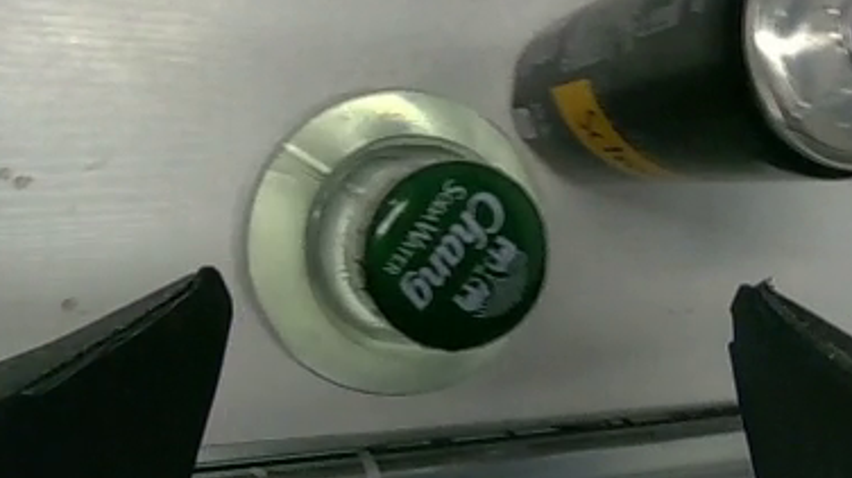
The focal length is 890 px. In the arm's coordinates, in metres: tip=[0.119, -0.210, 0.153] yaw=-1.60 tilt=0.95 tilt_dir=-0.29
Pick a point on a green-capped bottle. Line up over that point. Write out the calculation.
Green-capped bottle: pixel (395, 229)
Where the gripper would land: (475, 301)
Error right in the image ≈ -0.018 m
Error up in the image ≈ 0.011 m
Image right, in the arm's axes = (cos(yaw), sin(yaw)) = (cos(-1.60), sin(-1.60)) = (-0.029, -1.000)
Image up, in the arm's axes = (-sin(yaw), cos(yaw)) = (1.000, -0.029)
Move = error right × image right + error up × image up = -0.018 × (-0.029, -1.000) + 0.011 × (1.000, -0.029) = (0.012, 0.018) m
Target = tip + move = (0.119, -0.210) + (0.012, 0.018) = (0.131, -0.192) m
Distance to move = √(0.012² + 0.018²) = 0.022 m
Lined up to begin with (within 0.02 m)? 0.022 ≥ 0.02, so no
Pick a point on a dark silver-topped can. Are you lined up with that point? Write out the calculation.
Dark silver-topped can: pixel (814, 44)
Where the gripper would land: (475, 301)
Error right in the image ≈ 0.063 m
Error up in the image ≈ 0.047 m
Image right, in the arm's axes = (cos(yaw), sin(yaw)) = (cos(-1.60), sin(-1.60)) = (-0.029, -1.000)
Image up, in the arm's axes = (-sin(yaw), cos(yaw)) = (1.000, -0.029)
Move = error right × image right + error up × image up = 0.063 × (-0.029, -1.000) + 0.047 × (1.000, -0.029) = (0.045, -0.064) m
Target = tip + move = (0.119, -0.210) + (0.045, -0.064) = (0.164, -0.274) m
Distance to move = √(0.045² + (-0.064)²) = 0.078 m
Lined up (within 0.02 m)? 0.078 ≥ 0.02, so no
